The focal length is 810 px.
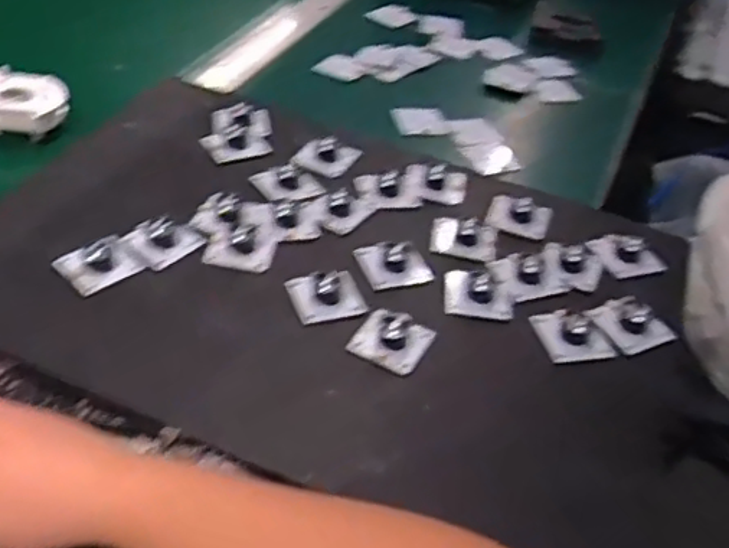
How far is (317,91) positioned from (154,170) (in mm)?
222

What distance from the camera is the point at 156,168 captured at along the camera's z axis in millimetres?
651

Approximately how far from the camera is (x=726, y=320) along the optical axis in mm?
850

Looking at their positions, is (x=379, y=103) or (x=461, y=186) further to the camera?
(x=379, y=103)

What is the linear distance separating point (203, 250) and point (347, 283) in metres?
0.11

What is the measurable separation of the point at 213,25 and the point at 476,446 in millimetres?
716

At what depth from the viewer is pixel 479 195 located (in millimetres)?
692

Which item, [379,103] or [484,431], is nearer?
[484,431]

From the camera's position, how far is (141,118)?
718 mm

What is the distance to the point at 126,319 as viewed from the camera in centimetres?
51.3

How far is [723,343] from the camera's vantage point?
0.88m

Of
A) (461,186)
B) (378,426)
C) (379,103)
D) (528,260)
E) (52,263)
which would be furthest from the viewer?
(379,103)

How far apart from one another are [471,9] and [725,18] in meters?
0.51

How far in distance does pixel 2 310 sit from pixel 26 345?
0.03m

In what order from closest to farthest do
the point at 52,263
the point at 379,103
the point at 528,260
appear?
the point at 52,263
the point at 528,260
the point at 379,103

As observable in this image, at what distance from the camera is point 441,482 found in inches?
18.71

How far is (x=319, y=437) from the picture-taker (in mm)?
456

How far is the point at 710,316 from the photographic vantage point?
86.7cm

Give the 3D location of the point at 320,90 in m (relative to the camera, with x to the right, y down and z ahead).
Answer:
(-0.044, -0.181, 0.807)

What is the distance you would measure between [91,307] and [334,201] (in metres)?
0.20

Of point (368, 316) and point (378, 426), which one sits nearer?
point (378, 426)

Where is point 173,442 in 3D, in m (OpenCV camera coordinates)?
(-0.108, 0.095, 0.445)

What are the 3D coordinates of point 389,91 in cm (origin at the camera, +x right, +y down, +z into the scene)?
(2.4, -17.9, 81.0)
